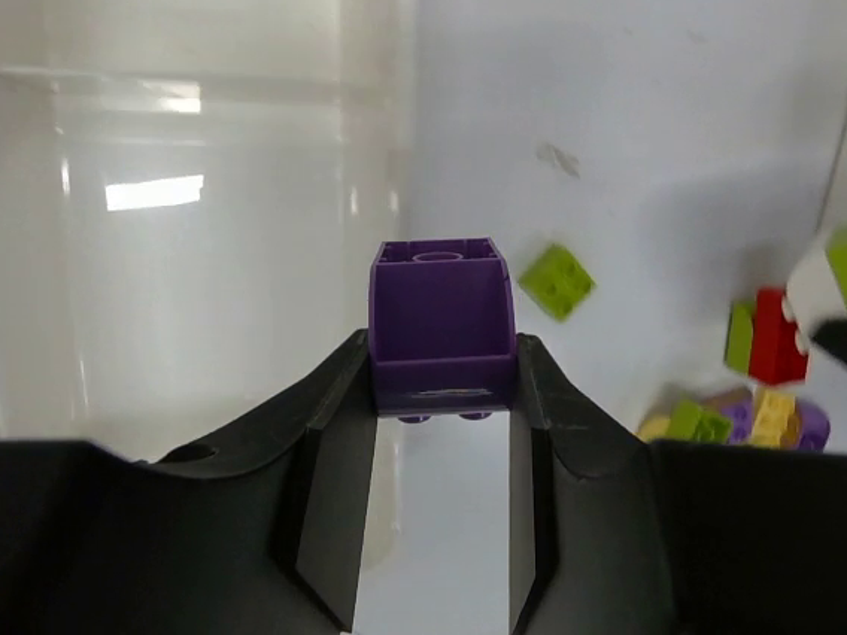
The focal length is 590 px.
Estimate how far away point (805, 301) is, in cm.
25.1
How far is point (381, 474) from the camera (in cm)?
34.0
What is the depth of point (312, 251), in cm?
29.8
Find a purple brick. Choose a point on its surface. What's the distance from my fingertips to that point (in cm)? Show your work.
Where the fingertips would meet: at (435, 348), depth: about 14.9 cm
Purple brick: at (440, 316), depth: about 13.9 cm
Forward = object depth - fingertip depth = 13.9 - 14.9 = -1.0 cm
Right of the fingertips: about 0.2 cm
Down from the fingertips: about -0.9 cm
Total distance = sqrt(forward^2 + right^2 + down^2) = sqrt((-1.0)^2 + 0.2^2 + (-0.9)^2) = 1.4 cm
